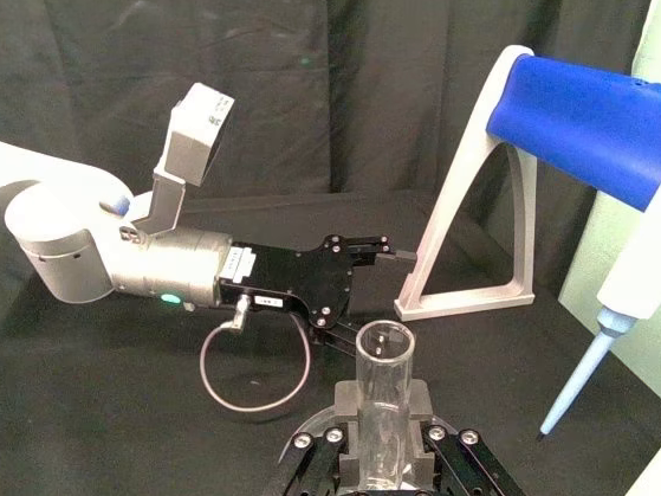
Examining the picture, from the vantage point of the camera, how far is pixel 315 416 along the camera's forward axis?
35.9cm

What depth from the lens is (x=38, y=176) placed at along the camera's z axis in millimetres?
365

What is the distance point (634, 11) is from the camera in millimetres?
671

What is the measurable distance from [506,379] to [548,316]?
121 millimetres

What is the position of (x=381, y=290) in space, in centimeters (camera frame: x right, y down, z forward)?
(6.0, 5.0, 54.7)

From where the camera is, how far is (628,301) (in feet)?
0.783

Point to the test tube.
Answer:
(383,368)

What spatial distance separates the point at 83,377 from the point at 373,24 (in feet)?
1.949

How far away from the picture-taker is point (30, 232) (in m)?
0.318

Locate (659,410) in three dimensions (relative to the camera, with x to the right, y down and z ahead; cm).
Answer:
(29.1, 14.4, 40.1)

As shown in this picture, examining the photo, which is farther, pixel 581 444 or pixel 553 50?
pixel 553 50

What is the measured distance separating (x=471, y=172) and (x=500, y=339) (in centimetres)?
18.0

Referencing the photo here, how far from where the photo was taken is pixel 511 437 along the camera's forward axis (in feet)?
1.238

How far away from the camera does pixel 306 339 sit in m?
0.380

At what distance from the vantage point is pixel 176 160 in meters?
0.255

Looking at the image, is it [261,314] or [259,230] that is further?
[259,230]

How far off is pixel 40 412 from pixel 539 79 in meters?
0.481

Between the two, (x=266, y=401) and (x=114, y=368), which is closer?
(x=266, y=401)
